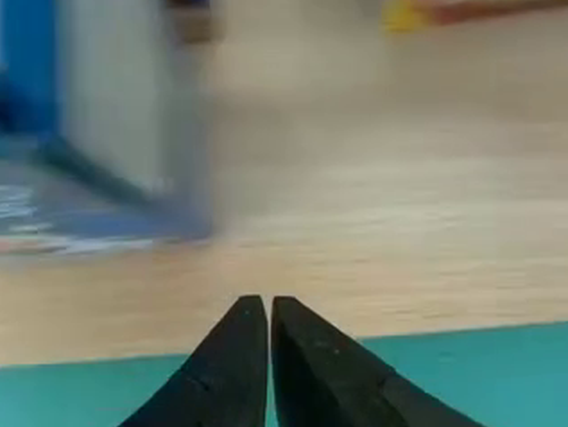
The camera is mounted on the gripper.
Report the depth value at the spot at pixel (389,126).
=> The camera is 16.3cm from the spot at pixel (389,126).
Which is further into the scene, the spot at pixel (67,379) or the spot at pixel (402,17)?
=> Looks like the spot at pixel (67,379).
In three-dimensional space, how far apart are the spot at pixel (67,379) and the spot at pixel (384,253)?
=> Just about 11.0cm.
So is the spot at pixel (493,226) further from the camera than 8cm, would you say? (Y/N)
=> Y
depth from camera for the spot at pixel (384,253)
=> Its depth is about 16.0cm.
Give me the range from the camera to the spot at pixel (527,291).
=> Somewhere near 15.9cm.
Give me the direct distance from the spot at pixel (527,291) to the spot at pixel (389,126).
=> It's about 5.6cm.
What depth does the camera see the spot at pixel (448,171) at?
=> 16.2cm or so.
